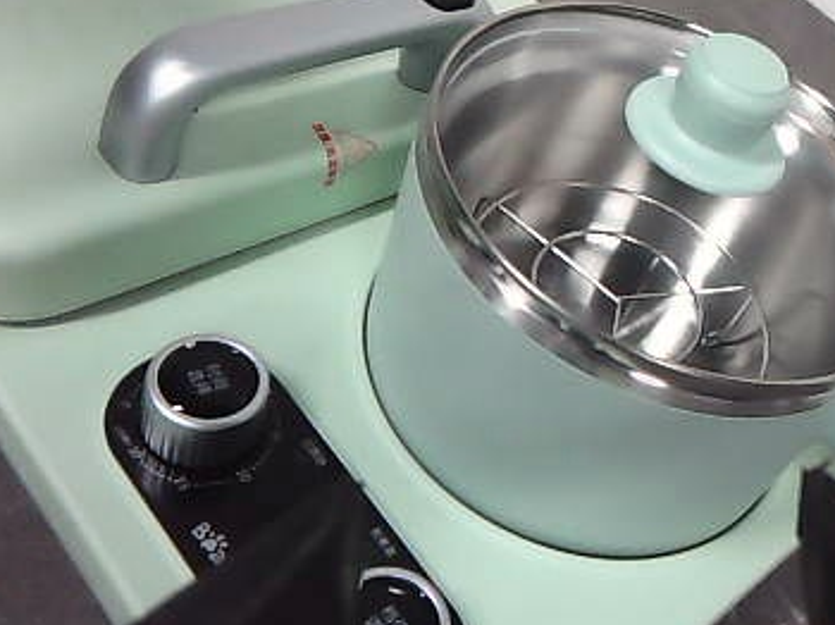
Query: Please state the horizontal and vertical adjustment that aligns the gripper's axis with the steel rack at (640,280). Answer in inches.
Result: 0.8 right and 2.9 down
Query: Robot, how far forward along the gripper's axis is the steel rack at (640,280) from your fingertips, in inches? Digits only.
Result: 9.5
